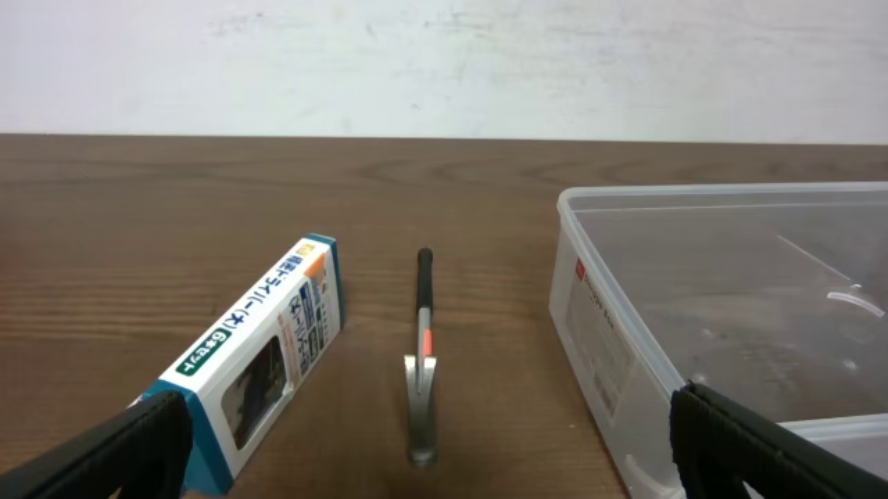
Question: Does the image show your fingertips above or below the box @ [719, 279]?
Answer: The fingertips appear below the box @ [719, 279] in the image.

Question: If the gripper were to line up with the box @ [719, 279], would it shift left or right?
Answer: Right.

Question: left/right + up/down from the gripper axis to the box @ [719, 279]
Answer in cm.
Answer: Shift 22.6 centimeters to the right and 11.3 centimeters down.

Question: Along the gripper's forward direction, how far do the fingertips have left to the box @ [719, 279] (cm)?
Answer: 25.3 centimeters ahead.

